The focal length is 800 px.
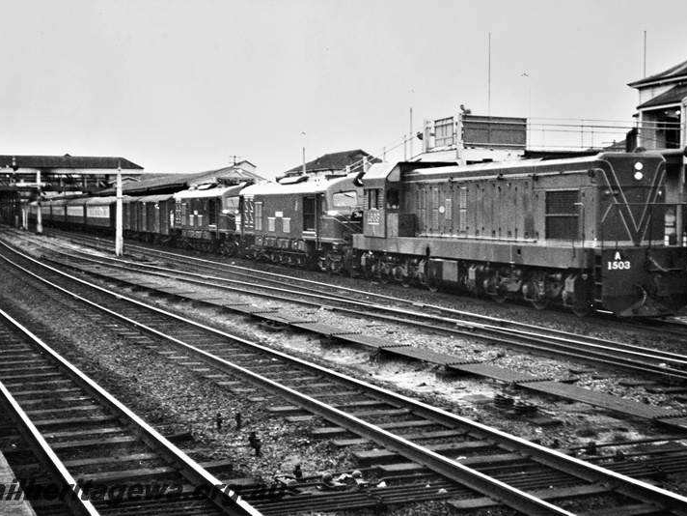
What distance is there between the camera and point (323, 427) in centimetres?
857

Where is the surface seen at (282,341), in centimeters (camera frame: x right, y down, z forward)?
(-112, 152, 1458)

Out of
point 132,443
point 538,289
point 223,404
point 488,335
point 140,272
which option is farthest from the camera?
point 140,272

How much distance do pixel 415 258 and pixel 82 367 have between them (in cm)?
1212

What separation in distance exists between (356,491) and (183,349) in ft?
24.6

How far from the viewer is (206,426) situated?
8.78m

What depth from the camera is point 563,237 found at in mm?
17038

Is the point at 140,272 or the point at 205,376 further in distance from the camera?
the point at 140,272

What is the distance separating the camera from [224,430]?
8.62m

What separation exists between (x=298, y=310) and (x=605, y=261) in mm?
6808

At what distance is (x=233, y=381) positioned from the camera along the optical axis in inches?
434

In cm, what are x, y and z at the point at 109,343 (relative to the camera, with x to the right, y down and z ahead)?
(-422, 154, 1447)

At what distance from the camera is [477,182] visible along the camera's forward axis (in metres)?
19.8

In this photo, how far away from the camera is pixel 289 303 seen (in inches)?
765

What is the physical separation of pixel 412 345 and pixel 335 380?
109 inches

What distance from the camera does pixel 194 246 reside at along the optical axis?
44102 mm

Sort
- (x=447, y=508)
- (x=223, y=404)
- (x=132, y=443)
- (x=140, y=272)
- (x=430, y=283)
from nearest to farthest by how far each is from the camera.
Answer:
1. (x=447, y=508)
2. (x=132, y=443)
3. (x=223, y=404)
4. (x=430, y=283)
5. (x=140, y=272)

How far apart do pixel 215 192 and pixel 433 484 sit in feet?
111

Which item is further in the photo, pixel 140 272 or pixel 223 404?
pixel 140 272

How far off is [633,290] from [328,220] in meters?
13.2

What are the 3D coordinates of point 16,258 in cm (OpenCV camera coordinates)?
(-1493, 2, 3675)

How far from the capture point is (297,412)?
928 cm

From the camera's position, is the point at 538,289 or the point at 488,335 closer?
the point at 488,335
